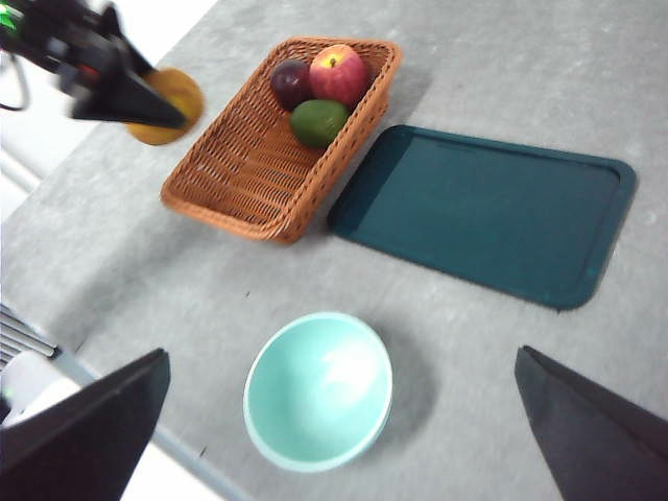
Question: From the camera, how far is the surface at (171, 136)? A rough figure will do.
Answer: 0.46 meters

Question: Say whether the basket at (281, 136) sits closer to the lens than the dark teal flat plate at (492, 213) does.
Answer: no

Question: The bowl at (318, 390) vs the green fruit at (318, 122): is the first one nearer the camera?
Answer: yes

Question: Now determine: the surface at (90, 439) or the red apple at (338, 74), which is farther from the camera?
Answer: the red apple at (338, 74)

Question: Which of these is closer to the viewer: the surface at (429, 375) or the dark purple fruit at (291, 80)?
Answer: the surface at (429, 375)

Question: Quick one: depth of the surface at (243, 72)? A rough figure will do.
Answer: 0.74 meters

